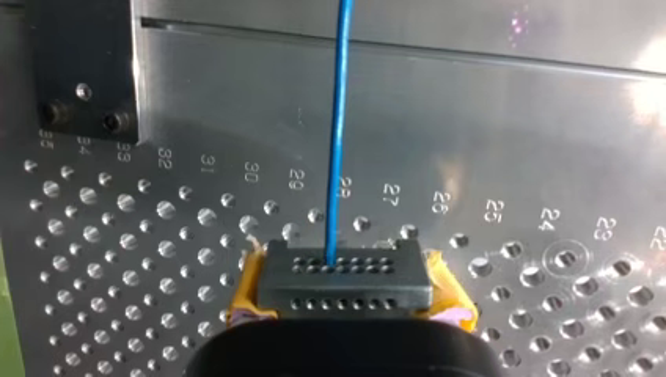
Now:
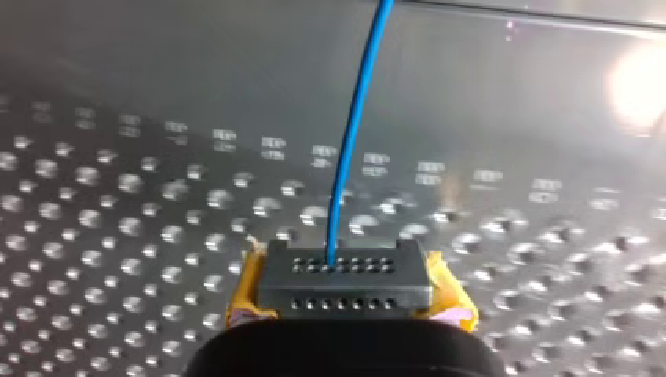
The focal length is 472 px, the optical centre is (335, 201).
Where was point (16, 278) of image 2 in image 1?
[199, 327]
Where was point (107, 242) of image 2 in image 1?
hidden
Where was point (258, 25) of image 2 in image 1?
[499, 95]
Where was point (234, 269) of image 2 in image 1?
hidden
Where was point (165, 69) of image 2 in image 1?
[392, 135]
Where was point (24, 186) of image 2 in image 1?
[223, 240]
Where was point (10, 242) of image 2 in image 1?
[198, 293]
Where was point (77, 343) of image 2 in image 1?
out of view
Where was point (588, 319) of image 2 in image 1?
out of view
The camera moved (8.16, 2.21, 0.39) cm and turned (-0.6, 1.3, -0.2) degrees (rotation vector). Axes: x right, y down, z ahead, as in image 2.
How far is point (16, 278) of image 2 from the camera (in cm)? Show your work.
Same point in image 1: (199, 327)
Lens distortion: small
Without the rotation = (199, 327) rotated by (0.6, -1.3, 0.2) degrees = (187, 322)
Shift in x = 187 - 16 = 171 px
Pixels from centre = 187 - 335 = -148 px
Depth = (focal length * move right - pixels from centre * move ahead) / shift = (472 * 8.16 - (-148) * 0.39) / 171 = (3851.52 - (-57.72)) / 171 = 3909.24 / 171 = 22.9 cm
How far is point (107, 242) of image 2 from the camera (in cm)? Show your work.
Same point in image 1: hidden, so can't triangulate
Estimated depth: about 21.1 cm
